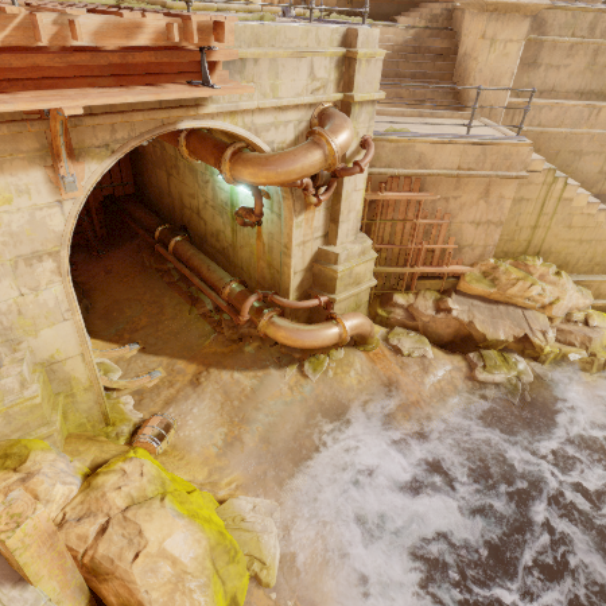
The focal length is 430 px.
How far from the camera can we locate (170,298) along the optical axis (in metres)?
11.4

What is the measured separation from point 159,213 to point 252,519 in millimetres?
9984

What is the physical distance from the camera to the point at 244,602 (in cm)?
604

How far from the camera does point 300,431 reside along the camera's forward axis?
854 centimetres

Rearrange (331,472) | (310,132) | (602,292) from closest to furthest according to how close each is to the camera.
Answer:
(310,132), (331,472), (602,292)

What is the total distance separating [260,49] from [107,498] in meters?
6.67

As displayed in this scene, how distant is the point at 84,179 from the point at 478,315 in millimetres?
8934

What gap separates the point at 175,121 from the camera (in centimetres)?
591

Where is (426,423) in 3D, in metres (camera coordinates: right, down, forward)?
(2.58, 2.51, 9.08)

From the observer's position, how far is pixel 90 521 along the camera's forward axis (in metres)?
5.51

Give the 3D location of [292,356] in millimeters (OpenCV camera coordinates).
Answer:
(-232, 1197, 9811)

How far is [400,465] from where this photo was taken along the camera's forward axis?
8505 millimetres

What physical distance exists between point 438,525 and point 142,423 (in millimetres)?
5671

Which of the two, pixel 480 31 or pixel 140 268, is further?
pixel 140 268

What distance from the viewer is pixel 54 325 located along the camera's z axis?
6191 mm

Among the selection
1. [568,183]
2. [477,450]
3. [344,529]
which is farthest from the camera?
[568,183]

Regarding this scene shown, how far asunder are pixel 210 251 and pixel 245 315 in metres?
3.19

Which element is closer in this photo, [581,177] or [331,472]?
[331,472]

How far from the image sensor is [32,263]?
5.60 meters

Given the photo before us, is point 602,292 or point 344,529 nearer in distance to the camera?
point 344,529

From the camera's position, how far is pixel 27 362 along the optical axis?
19.7 feet

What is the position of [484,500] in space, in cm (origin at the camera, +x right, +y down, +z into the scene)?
(343, 372, 824)

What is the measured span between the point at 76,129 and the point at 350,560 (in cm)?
733
